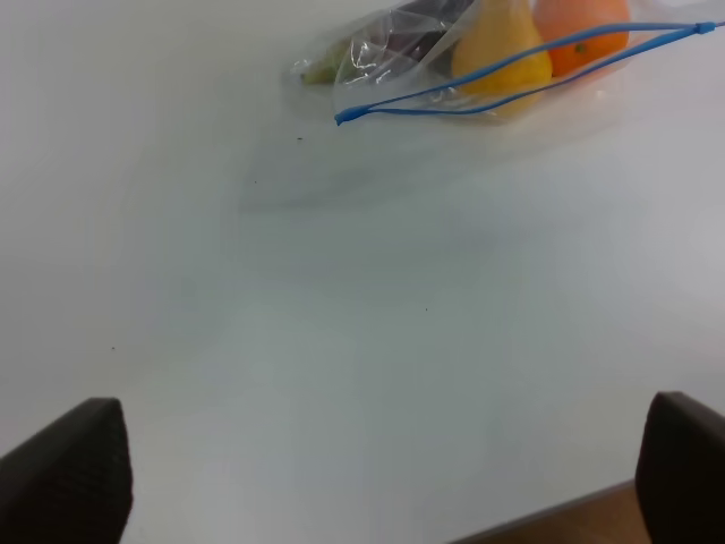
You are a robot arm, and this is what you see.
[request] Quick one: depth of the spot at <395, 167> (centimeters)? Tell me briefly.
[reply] From the viewpoint of this photo, the spot at <395, 167> is 49.1 cm away.
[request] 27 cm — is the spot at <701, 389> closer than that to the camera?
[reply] nope
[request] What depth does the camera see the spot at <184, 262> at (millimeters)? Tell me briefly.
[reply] In this image, the depth of the spot at <184, 262> is roughly 433 mm.
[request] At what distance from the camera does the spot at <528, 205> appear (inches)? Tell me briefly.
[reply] From where the picture was taken, the spot at <528, 205> is about 18.8 in away.
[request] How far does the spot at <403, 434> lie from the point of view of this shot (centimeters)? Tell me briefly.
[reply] The spot at <403, 434> lies at roughly 37.9 cm from the camera.
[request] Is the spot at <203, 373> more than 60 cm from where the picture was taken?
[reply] nope
